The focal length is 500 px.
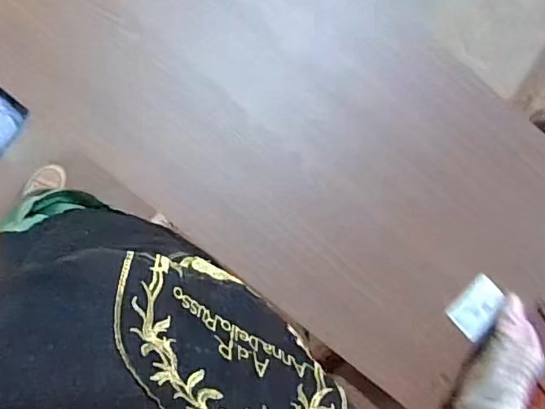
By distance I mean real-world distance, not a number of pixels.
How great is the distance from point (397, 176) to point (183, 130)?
0.235m

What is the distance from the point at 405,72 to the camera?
0.554 meters

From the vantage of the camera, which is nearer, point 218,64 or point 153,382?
point 153,382

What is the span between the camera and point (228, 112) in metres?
0.505

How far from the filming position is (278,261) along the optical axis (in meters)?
0.528

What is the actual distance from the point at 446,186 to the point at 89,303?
422 millimetres

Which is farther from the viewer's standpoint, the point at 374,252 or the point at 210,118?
the point at 374,252

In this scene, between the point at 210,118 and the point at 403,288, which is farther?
the point at 403,288

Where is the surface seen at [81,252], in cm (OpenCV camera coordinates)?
(-11.6, 2.9, 29.1)

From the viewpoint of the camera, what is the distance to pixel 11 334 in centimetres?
21.6

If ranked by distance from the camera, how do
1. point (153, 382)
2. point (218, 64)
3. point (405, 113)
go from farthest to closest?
point (405, 113) > point (218, 64) > point (153, 382)

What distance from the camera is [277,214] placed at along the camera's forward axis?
20.75 inches

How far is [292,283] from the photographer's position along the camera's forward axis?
0.534 meters

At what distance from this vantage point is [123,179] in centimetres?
49.8

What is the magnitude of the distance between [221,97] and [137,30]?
106 millimetres

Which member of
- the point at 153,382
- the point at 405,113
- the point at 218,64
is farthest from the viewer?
the point at 405,113

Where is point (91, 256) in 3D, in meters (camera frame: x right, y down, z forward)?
(-0.109, 0.031, 0.289)

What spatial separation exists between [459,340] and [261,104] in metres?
0.318

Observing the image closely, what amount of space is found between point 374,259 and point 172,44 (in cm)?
30.9

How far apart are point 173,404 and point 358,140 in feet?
1.225

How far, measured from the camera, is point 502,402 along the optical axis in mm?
508

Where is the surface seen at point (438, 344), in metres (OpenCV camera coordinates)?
(0.171, 0.147, 0.552)

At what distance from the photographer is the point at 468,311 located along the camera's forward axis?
0.552 m
